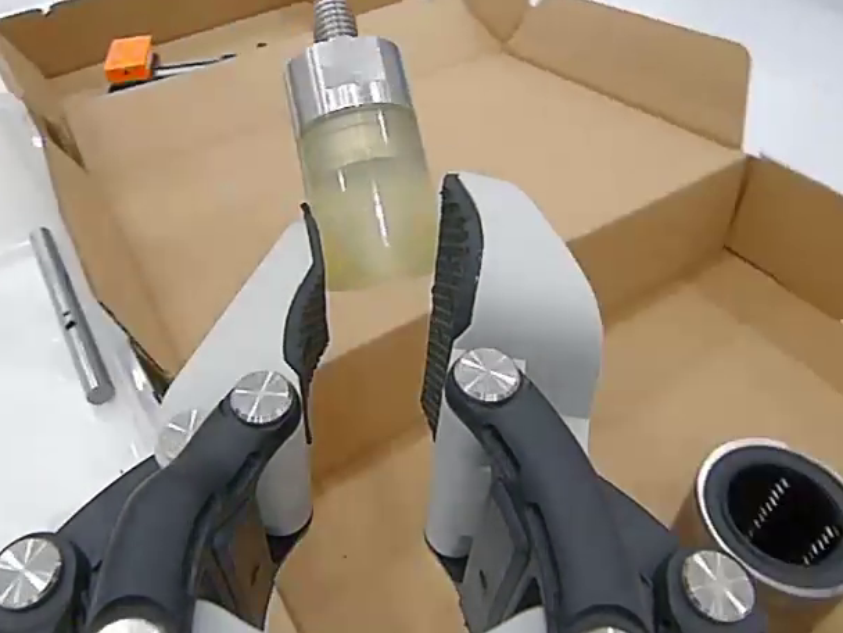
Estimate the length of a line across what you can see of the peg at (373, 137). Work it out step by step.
Real size ≈ 2.3 cm
Edge pixels: (297, 151), (418, 130)
Apparent size = √((418 − 297)² + (151 − 130)²) = 123 px
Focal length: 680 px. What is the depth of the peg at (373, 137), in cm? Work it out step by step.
Distance = focal length × real size ÷ apparent size = 680 × 2.3 ÷ 123 = 12.7 cm
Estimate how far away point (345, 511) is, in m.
0.28
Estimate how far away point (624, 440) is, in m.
0.30
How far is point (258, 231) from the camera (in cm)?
34.1
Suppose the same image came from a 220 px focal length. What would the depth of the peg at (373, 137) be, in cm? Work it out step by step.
Distance = focal length × real size ÷ apparent size = 220 × 2.3 ÷ 123 = 4.1 cm
